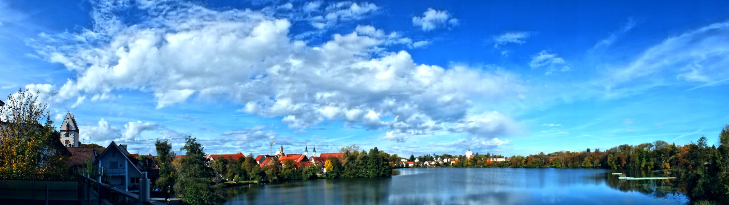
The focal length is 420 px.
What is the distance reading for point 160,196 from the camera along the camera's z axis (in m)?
38.8

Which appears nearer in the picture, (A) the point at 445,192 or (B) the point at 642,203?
(B) the point at 642,203

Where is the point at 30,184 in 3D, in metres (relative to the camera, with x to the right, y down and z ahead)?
(-8.15, 2.01, 10.16)

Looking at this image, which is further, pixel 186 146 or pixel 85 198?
pixel 186 146

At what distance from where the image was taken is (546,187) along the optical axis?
5428cm

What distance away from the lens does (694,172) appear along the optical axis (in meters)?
37.1

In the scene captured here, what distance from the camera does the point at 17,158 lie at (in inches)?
680

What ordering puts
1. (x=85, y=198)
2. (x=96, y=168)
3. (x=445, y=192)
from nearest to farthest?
(x=85, y=198)
(x=96, y=168)
(x=445, y=192)

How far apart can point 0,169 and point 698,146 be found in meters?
52.3

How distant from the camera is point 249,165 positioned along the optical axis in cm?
7681

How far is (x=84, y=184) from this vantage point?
361 inches

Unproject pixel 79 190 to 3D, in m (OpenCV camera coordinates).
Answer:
(-6.49, 1.99, 9.48)

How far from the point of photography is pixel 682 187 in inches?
1581

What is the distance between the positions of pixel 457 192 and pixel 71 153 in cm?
3912

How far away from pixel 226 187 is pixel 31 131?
4639cm

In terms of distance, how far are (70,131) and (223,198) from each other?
3005 cm

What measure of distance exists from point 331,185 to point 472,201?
101 feet

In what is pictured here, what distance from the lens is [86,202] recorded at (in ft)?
29.7

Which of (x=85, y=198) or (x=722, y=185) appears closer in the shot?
(x=85, y=198)

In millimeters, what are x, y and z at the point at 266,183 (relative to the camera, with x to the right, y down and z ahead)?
(-17217, 14197, 73000)

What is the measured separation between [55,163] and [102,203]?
17.0 meters

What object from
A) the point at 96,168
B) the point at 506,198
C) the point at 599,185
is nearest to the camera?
the point at 96,168

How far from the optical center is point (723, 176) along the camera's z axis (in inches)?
1260
